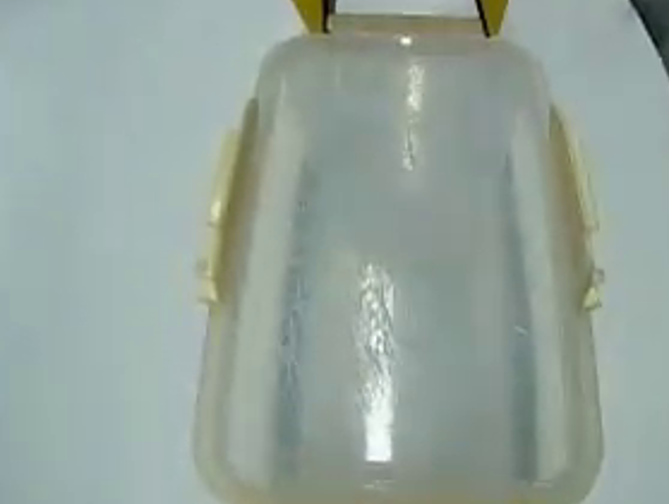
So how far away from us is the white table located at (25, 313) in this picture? Roughly 25.5 centimetres.
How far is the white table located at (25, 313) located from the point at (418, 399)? Roughly 23.0 centimetres.
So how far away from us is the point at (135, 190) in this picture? Roughly 28.6 centimetres.
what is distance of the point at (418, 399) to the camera Roughly 16.2 centimetres.
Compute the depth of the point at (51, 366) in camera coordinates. Roughly 23.6 centimetres.
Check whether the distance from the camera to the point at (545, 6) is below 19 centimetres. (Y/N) N.
